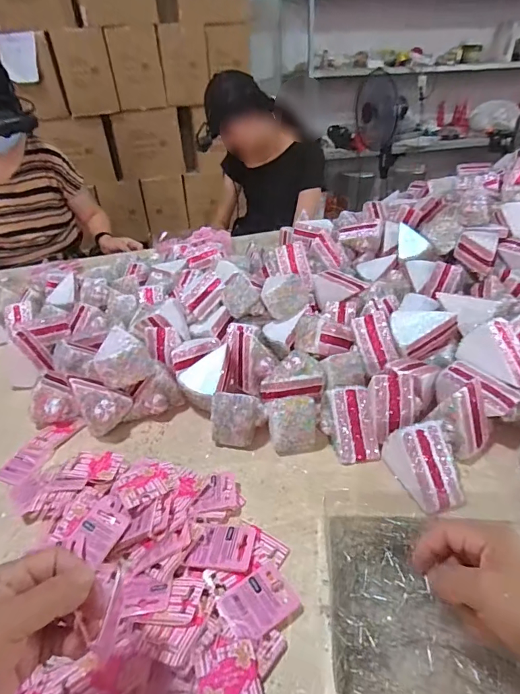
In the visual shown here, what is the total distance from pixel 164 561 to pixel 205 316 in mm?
407

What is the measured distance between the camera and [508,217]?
839mm

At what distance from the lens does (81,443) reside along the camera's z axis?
1.831 ft

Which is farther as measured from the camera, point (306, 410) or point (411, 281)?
point (411, 281)

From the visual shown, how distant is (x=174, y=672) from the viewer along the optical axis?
0.323m

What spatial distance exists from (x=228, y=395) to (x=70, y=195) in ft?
4.139

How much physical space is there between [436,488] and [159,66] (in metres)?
2.771

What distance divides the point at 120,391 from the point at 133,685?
34.2cm

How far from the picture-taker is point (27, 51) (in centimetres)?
219.7

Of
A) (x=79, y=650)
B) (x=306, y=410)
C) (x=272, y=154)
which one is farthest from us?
(x=272, y=154)

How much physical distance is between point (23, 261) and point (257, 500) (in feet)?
4.094

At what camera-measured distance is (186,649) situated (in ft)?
1.094

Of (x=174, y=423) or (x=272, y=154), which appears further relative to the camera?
(x=272, y=154)

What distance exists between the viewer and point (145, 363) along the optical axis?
56.3 centimetres

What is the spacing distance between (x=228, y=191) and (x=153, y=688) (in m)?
1.647

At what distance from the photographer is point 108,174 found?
241.1 centimetres

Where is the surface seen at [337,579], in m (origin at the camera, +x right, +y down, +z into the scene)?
(0.071, 0.215, 0.383)

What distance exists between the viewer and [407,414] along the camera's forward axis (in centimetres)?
51.2

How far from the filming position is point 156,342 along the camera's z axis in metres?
0.635

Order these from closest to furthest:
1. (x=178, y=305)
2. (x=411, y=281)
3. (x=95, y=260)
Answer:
1. (x=178, y=305)
2. (x=411, y=281)
3. (x=95, y=260)

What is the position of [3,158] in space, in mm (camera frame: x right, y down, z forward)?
(-784, -576, 1265)

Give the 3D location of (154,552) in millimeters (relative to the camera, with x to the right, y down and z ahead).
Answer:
(-103, 200, 403)

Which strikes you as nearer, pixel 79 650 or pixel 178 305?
pixel 79 650
